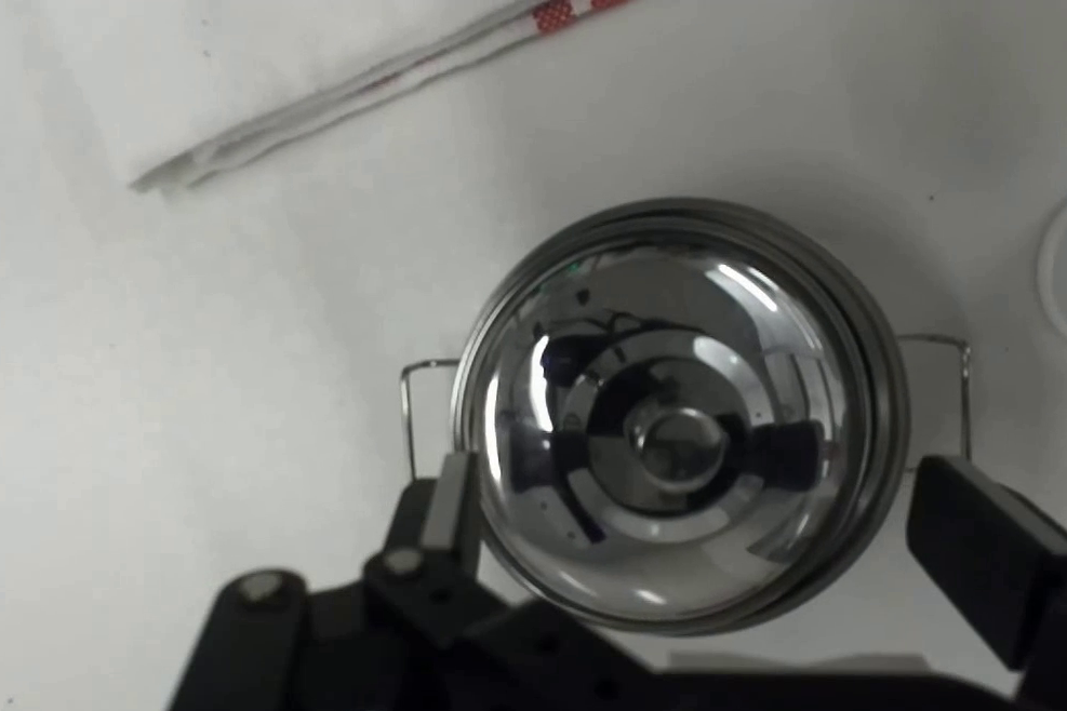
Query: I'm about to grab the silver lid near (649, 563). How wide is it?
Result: About 97 millimeters
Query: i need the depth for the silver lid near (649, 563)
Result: About 177 millimeters
